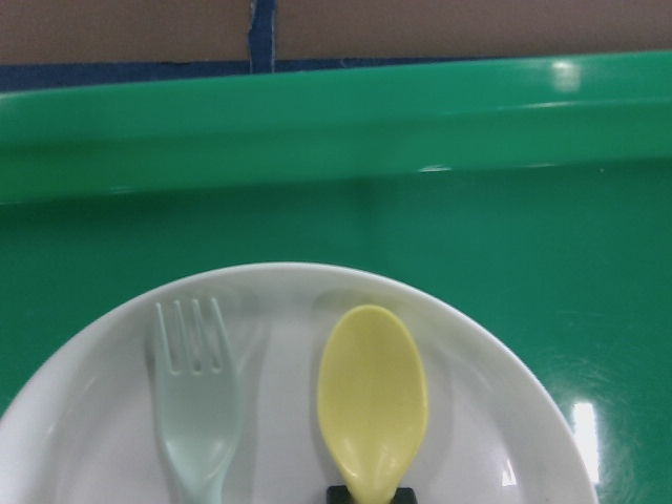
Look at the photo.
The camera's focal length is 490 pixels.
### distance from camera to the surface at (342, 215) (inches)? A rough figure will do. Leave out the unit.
6

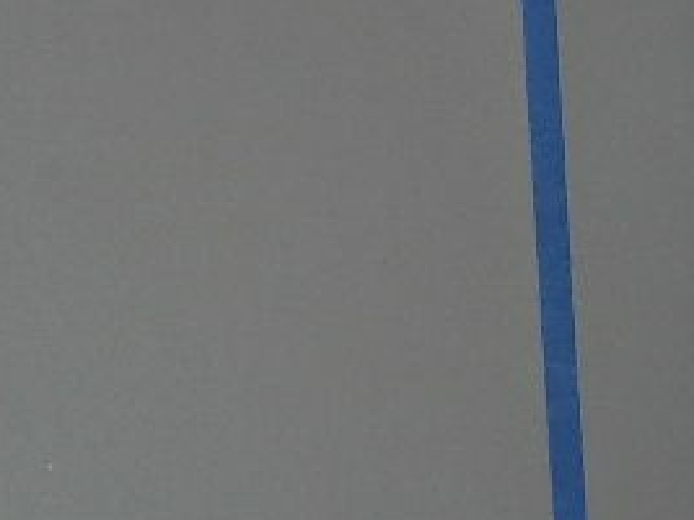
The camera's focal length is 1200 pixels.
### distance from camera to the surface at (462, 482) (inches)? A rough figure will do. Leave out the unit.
14

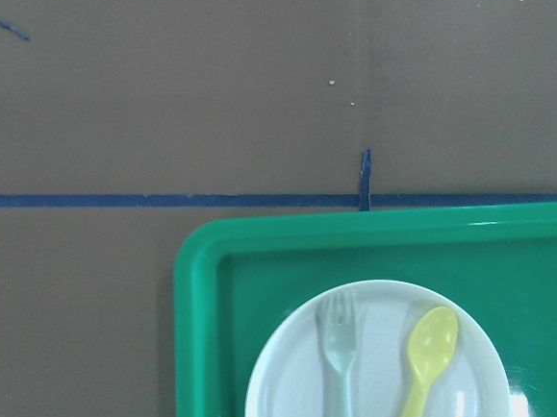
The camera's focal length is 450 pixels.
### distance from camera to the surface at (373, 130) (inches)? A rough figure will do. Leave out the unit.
14

